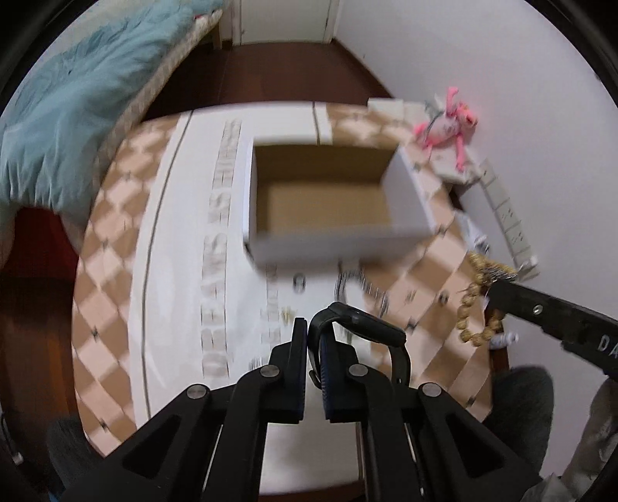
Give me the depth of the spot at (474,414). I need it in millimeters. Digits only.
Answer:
207
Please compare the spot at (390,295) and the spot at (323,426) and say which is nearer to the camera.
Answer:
spot at (323,426)
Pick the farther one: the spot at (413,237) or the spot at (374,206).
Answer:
spot at (374,206)
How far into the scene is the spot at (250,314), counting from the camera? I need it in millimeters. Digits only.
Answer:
230
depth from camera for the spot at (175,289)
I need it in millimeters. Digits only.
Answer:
228
